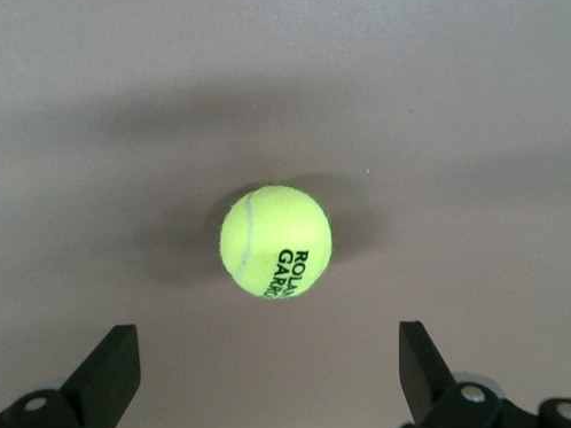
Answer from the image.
### find the forward offset of the tennis ball from the fingertips along the gripper's pointing direction
Measure in millimetres. Format: JSON
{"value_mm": 83}

